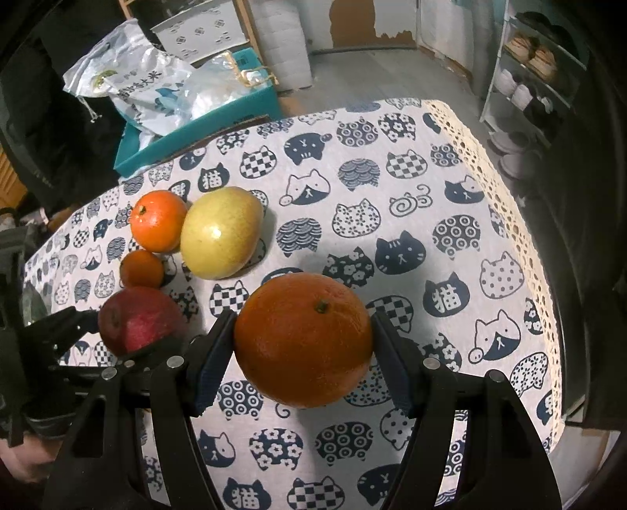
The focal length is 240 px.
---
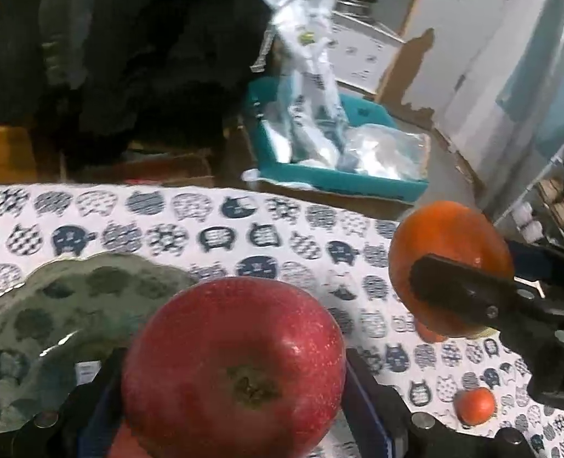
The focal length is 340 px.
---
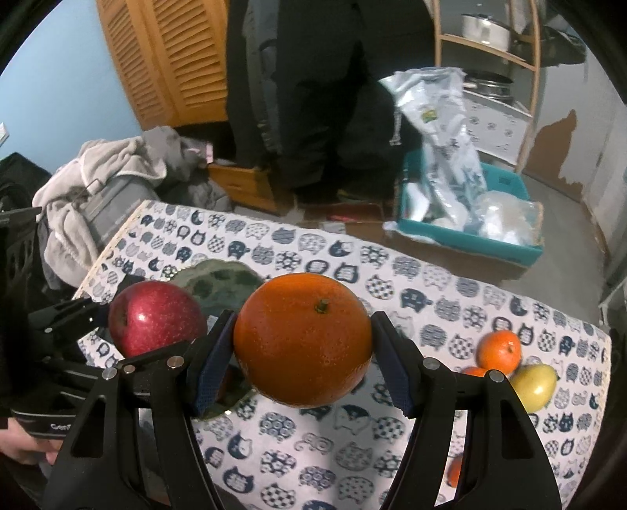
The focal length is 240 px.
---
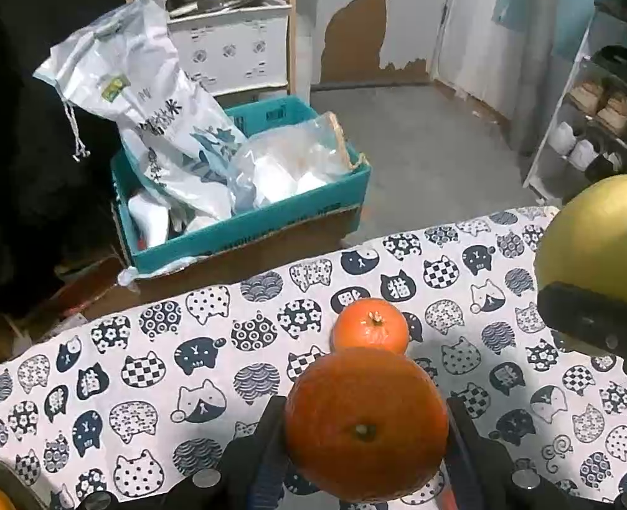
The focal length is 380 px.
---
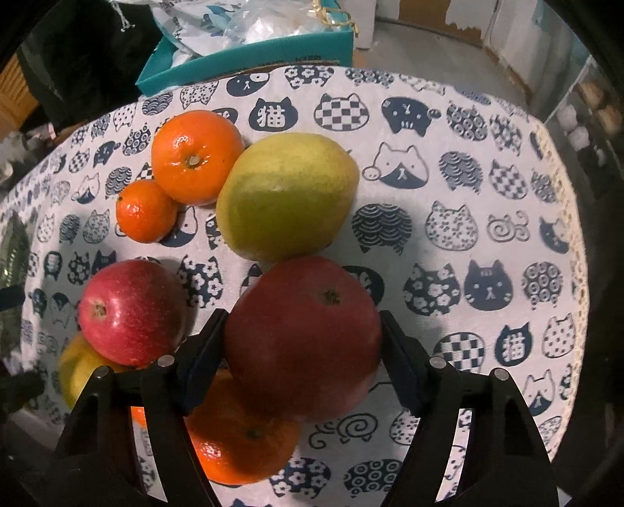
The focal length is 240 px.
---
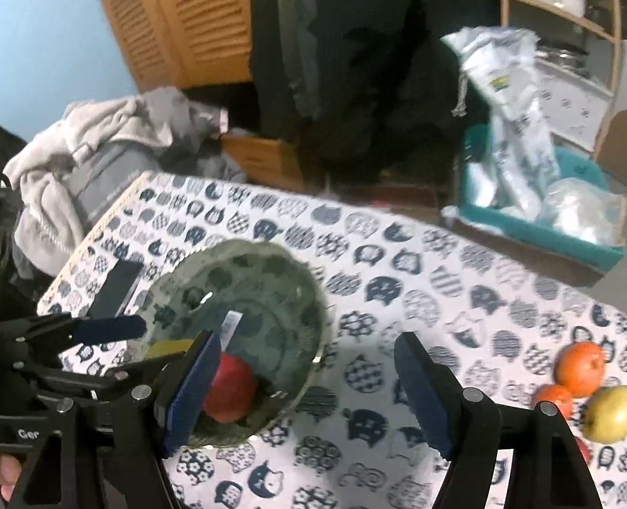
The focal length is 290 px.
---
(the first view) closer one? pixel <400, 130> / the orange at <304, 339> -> the orange at <304, 339>
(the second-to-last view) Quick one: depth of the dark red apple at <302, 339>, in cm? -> approx. 7.5cm
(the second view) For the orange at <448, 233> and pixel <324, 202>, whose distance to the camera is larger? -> pixel <324, 202>
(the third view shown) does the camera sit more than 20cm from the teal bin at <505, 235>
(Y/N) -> Y
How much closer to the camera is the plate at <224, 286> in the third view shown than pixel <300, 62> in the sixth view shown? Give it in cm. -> 7.8cm
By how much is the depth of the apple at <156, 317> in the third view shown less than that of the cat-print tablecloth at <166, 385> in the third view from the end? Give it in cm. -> 17.2cm
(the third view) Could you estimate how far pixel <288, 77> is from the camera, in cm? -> approx. 38.6cm
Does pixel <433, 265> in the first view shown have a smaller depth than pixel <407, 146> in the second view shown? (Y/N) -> Y
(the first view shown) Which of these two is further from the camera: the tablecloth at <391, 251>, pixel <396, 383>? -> the tablecloth at <391, 251>
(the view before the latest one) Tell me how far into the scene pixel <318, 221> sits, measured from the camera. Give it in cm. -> approx. 10.4cm
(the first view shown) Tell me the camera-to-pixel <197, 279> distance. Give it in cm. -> approx. 21.6cm
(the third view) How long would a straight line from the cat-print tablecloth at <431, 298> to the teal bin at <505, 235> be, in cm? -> approx. 27.3cm
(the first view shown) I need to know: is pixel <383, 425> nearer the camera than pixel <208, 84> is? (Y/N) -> Y
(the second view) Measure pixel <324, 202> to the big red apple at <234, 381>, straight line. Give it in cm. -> approx. 52.2cm
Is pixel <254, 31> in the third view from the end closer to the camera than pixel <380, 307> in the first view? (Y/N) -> N
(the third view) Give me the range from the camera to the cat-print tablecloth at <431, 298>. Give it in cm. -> approx. 30.3cm
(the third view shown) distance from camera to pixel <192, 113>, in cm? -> approx. 71.0cm
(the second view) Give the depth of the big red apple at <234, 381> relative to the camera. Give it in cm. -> approx. 7.2cm
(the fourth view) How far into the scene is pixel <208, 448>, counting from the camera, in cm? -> approx. 26.5cm
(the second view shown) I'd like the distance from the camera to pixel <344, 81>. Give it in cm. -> approx. 74.9cm
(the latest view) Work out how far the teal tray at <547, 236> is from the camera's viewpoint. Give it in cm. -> approx. 34.8cm
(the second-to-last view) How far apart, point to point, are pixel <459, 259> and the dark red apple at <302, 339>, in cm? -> approx. 12.4cm
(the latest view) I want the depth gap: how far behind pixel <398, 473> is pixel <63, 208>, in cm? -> approx. 21.3cm
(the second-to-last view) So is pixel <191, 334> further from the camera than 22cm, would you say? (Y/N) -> N
